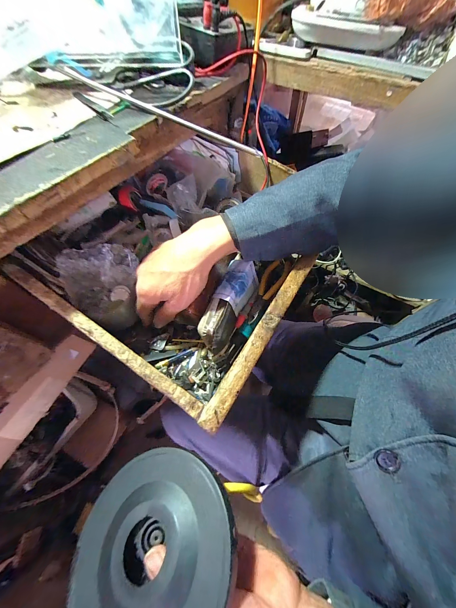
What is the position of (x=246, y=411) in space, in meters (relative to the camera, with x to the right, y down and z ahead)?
(0.033, 0.190, 0.406)

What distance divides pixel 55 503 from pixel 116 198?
2.575ft

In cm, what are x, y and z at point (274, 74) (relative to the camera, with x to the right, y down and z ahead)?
(7.8, -38.4, 38.2)

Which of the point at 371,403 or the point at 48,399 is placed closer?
the point at 371,403

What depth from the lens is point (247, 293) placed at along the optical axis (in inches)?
12.83

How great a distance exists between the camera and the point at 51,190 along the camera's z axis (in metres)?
0.209

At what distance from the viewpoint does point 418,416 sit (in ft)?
0.730

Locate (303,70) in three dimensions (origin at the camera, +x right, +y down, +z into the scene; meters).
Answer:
(0.123, -0.379, 0.370)

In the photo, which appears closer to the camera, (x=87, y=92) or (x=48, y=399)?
(x=87, y=92)

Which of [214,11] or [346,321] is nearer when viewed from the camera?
[214,11]

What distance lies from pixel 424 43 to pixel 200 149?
0.364 metres

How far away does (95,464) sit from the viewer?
62.2cm

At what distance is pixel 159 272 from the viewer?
264mm

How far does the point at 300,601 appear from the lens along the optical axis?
0.184 m

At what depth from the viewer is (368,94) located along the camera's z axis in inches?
13.63

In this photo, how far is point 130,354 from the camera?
234 millimetres

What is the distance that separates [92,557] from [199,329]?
0.718ft

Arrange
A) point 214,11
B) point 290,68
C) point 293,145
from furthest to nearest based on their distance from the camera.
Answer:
point 293,145 > point 290,68 > point 214,11

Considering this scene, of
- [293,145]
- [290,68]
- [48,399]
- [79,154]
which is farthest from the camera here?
[293,145]

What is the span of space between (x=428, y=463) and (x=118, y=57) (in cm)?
54.8

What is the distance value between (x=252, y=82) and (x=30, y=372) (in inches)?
22.74

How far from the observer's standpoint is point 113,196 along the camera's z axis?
374mm

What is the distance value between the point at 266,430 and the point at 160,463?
20.4 centimetres
